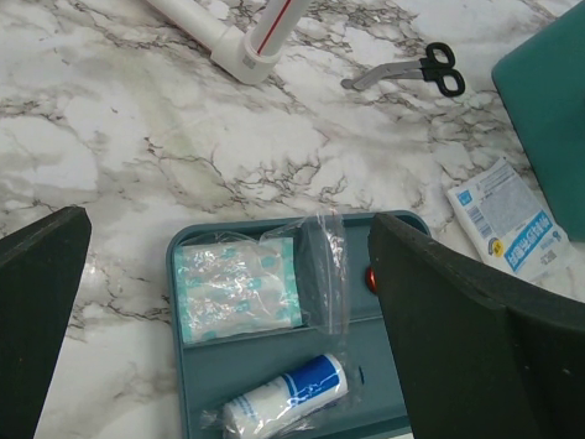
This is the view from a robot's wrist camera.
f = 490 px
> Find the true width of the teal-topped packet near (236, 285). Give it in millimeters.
88
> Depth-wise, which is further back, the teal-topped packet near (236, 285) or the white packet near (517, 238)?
white packet
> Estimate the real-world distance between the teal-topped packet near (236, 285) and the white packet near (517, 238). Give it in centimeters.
27.0
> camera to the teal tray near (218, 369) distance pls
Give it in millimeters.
328
